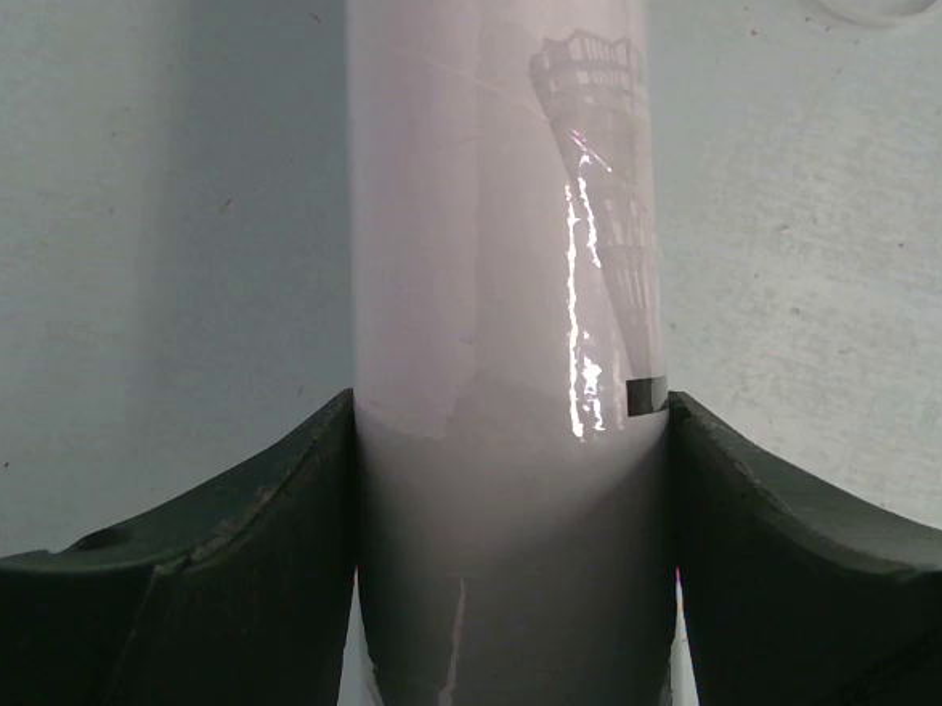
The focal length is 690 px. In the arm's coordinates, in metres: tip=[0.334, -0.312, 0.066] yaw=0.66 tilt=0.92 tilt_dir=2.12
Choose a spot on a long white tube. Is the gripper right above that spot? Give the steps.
Long white tube: pixel (515, 576)
Where the gripper would land: (519, 405)
Offset right in the image ~ -0.006 m
Offset up in the image ~ -0.023 m
Image right, in the arm's axes = (cos(yaw), sin(yaw)) = (cos(0.66), sin(0.66)) = (0.790, 0.613)
Image up, in the arm's axes = (-sin(yaw), cos(yaw)) = (-0.613, 0.790)
Move = offset right * image right + offset up * image up = -0.006 * (0.790, 0.613) + (-0.023) * (-0.613, 0.790) = (0.009, -0.022) m
Goal = tip + move = (0.334, -0.312) + (0.009, -0.022) = (0.343, -0.334) m
Distance to move = sqrt(0.009**2 + (-0.022)**2) = 0.024 m
Lined up (within 0.02 m)? 0.024 >= 0.02, so no
